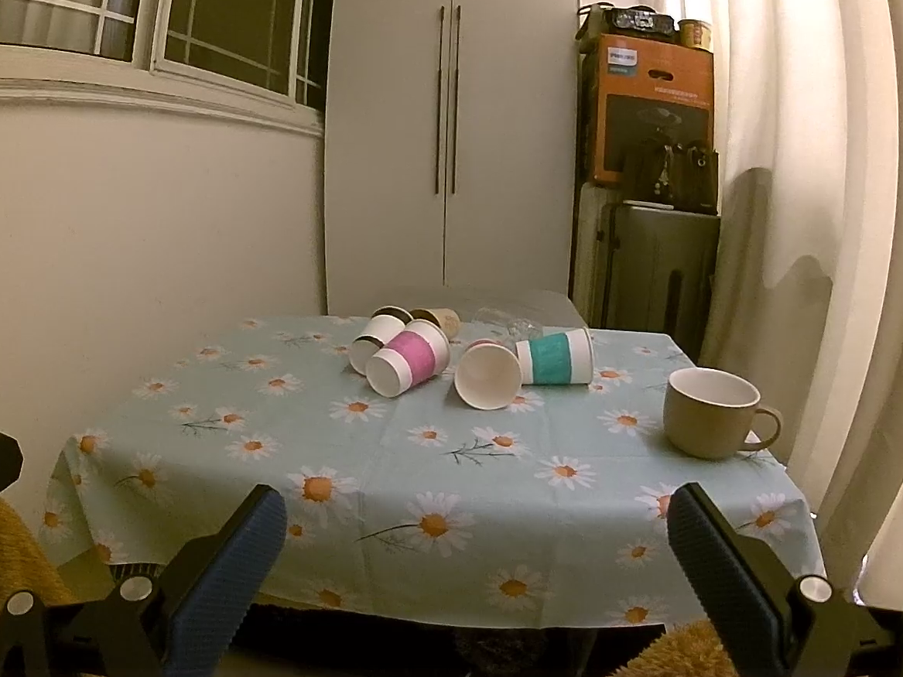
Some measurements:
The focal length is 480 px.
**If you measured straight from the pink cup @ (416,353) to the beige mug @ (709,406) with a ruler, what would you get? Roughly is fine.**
Around 33 centimeters, point to point.

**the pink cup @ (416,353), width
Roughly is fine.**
My estimate is 6 centimeters.

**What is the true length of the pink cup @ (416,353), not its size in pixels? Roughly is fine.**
It measures roughly 11 centimeters.

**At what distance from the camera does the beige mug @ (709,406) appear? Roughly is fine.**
The depth is 40 centimeters.

